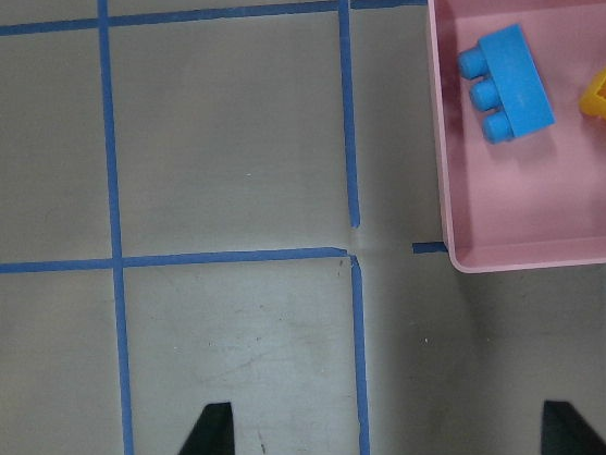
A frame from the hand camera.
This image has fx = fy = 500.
In order to align with the blue block, should the arm translate left or right? Answer in JSON. Answer: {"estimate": "right"}
How far is the blue block beyond where the jaws currently end, along the gripper axis, in cm? Answer in JSON. Answer: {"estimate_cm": 30.9}
